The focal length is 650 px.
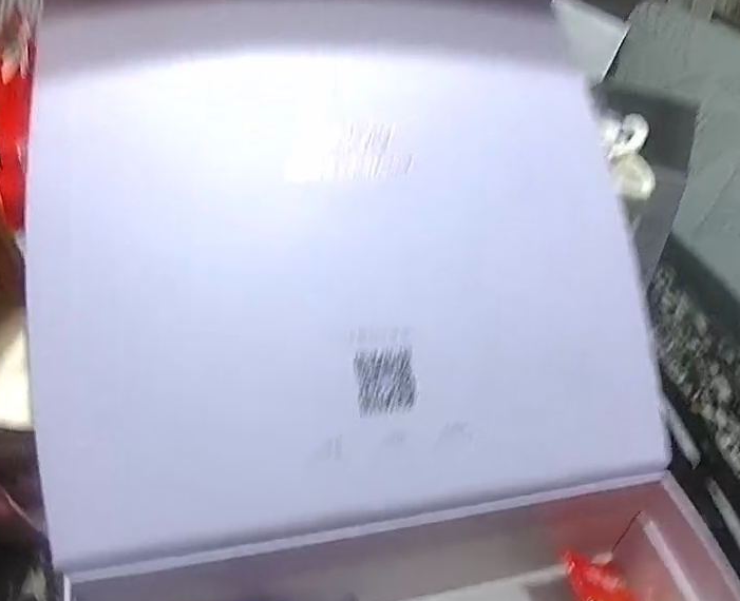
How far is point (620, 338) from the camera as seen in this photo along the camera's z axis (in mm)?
236

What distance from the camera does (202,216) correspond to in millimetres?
209

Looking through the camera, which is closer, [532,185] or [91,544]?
[91,544]

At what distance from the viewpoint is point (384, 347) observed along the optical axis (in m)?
0.210

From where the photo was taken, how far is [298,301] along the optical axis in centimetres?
20.8

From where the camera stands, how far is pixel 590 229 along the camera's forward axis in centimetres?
24.5

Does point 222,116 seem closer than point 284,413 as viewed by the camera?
No

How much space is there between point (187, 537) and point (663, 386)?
30.3cm

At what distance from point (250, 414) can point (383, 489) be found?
4.8cm

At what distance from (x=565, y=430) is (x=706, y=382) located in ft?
0.713

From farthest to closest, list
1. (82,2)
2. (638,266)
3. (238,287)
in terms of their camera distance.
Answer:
(638,266) > (82,2) > (238,287)

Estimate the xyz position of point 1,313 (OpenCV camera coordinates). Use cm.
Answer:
(-14.6, -0.3, 23.1)

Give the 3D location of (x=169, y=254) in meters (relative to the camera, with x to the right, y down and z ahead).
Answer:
(-0.064, -0.017, 0.202)

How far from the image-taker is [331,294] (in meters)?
0.211

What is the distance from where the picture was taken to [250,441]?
191mm

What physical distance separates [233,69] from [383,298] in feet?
0.341

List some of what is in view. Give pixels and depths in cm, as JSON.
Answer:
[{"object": "lavender box", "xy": [689, 555], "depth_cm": 21.0}]

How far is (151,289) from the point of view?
198mm
